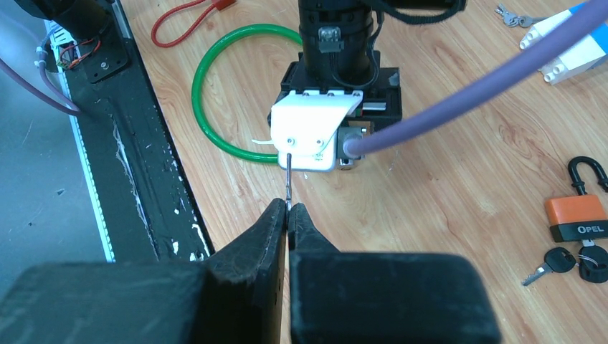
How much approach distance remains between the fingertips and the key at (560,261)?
Around 0.040 metres to go.

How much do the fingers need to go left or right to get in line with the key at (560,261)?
0.258 metres right, more or less.

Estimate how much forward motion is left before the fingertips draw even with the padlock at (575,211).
Around 0.076 metres to go.

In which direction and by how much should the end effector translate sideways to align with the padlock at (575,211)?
Best guess: 0.269 metres right.

